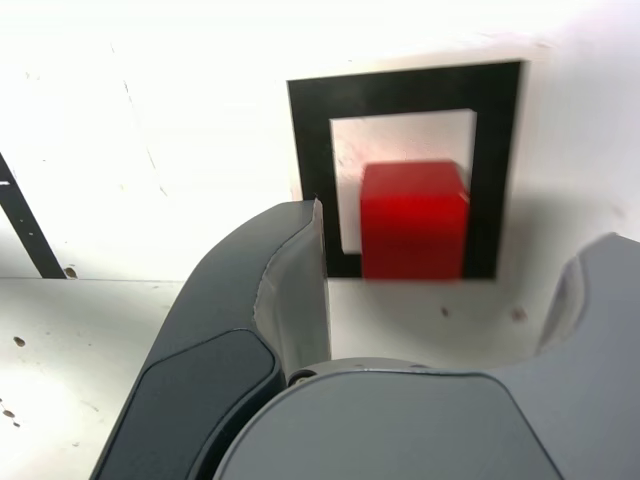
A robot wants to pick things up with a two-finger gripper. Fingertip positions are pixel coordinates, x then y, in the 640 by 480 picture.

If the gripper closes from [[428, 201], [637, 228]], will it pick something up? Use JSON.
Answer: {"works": false, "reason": "finger_hits_object"}

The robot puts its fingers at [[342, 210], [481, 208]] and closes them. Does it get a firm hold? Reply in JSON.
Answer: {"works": true}

